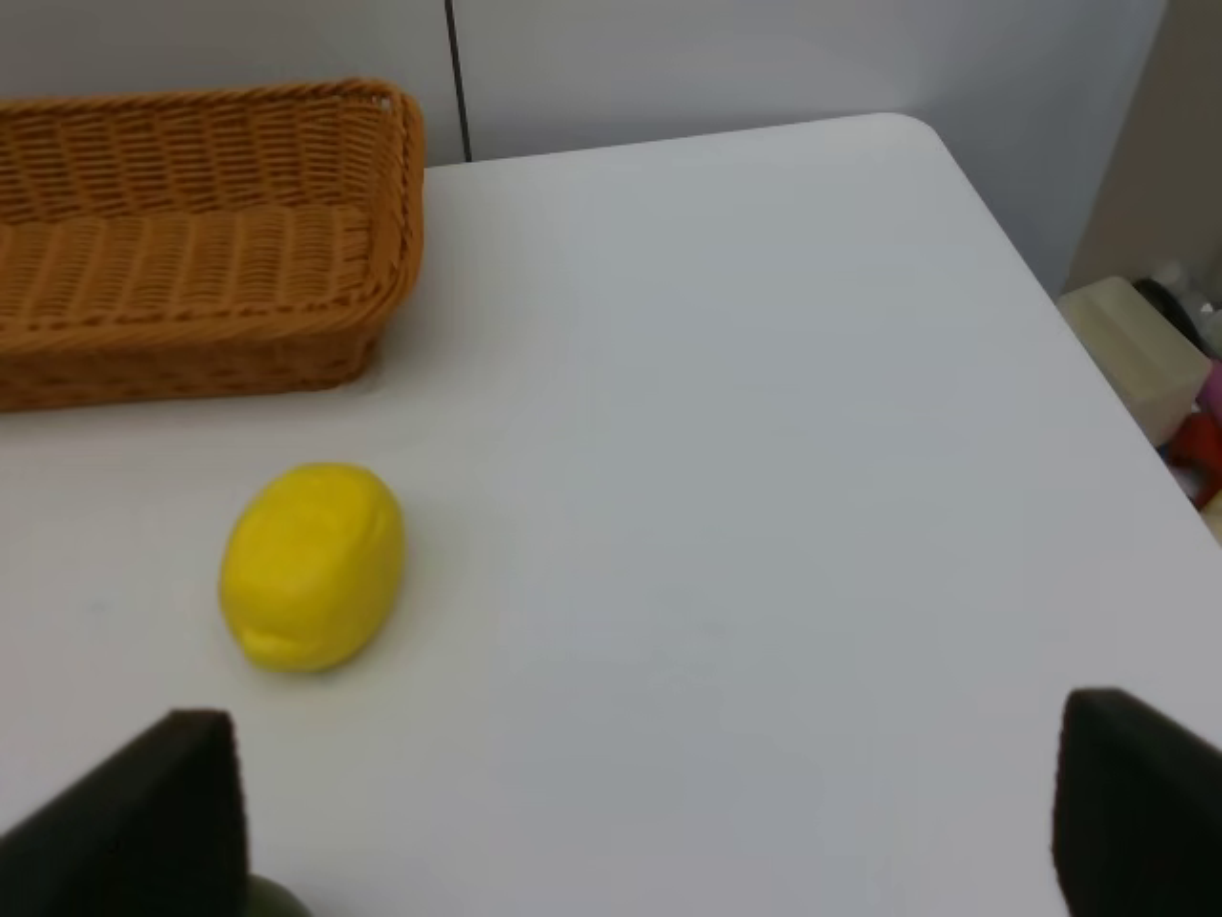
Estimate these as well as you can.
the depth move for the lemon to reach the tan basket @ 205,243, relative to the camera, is farther
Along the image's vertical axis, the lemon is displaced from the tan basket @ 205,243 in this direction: down.
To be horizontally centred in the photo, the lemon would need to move right.
